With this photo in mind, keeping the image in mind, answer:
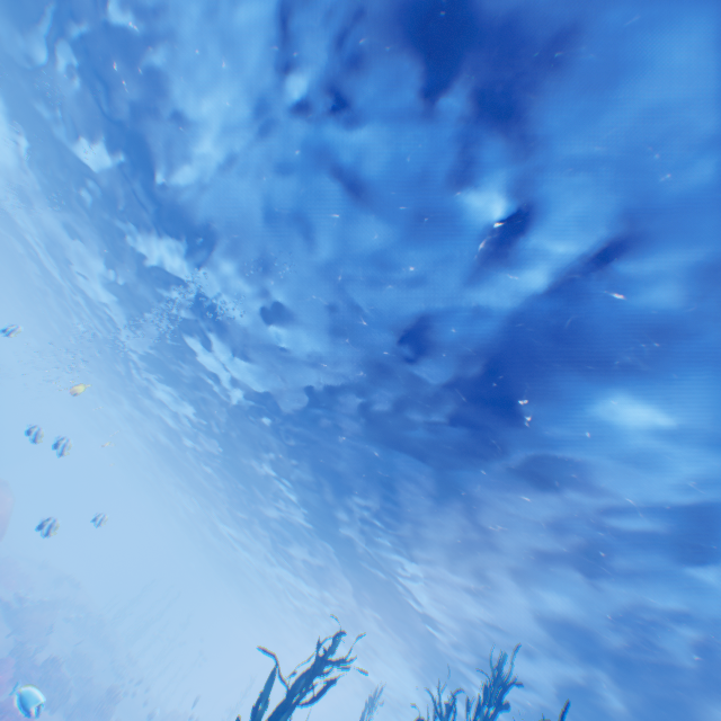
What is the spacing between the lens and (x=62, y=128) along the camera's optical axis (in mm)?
14422

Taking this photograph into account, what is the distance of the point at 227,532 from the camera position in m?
34.2

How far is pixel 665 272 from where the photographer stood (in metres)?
5.49

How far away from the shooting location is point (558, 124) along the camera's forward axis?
538 centimetres

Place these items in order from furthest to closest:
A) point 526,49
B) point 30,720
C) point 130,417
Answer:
point 130,417
point 30,720
point 526,49

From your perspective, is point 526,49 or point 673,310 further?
point 673,310

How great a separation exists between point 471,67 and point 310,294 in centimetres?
642

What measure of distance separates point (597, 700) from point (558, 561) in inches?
262

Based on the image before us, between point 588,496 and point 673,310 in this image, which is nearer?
point 673,310

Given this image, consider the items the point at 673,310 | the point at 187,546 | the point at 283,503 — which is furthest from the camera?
the point at 187,546

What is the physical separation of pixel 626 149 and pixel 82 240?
23425 millimetres

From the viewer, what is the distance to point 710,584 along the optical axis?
24.8 feet

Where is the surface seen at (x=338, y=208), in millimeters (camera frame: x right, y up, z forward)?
(-515, 3553, 8453)

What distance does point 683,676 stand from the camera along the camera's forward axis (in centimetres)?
928

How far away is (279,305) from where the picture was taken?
460 inches

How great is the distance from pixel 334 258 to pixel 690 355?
24.2 ft

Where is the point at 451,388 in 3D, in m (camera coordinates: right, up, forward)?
(2.29, -0.70, 9.12)

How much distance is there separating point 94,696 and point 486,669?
26542mm

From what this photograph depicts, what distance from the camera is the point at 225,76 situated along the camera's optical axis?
8484 millimetres

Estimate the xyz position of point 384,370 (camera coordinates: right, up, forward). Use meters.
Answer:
(0.69, -0.27, 10.24)

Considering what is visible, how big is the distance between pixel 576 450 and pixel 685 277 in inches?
160

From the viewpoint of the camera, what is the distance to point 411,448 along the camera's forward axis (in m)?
11.3
